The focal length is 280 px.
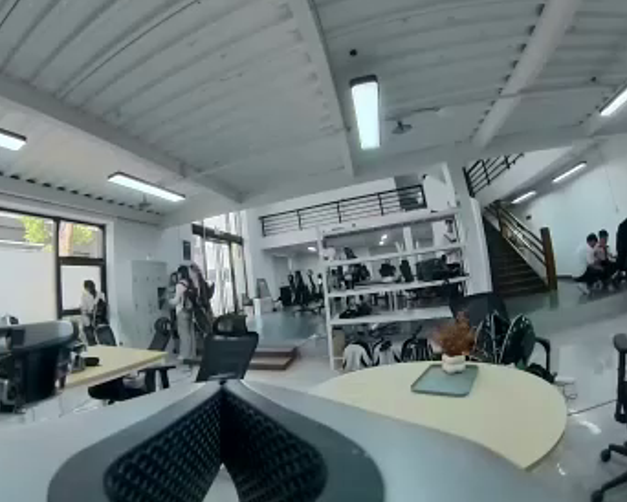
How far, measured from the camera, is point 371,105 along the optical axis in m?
2.128

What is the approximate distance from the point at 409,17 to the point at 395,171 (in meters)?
2.696

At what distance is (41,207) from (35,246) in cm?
60.6

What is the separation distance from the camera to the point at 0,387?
0.508 ft

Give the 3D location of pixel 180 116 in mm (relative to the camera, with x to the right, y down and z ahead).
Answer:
(-1185, -1303, 2230)

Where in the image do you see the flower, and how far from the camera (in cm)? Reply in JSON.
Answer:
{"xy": [453, 339], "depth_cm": 124.5}

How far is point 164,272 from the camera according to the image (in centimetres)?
443.5

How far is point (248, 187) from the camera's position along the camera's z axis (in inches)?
179.00

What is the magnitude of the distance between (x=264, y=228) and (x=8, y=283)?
16.799ft

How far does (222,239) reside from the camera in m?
5.685

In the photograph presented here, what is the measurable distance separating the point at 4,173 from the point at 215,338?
337.4cm

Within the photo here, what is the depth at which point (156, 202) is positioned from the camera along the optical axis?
425.5 cm

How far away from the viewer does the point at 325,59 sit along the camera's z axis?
68.40 inches

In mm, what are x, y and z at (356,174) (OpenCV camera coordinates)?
(699, -1175, 4391)

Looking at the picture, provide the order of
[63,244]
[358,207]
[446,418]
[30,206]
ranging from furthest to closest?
[358,207]
[63,244]
[30,206]
[446,418]

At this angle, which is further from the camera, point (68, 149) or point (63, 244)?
point (63, 244)

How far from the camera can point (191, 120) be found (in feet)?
7.692

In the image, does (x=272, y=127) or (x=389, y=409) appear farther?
(x=272, y=127)
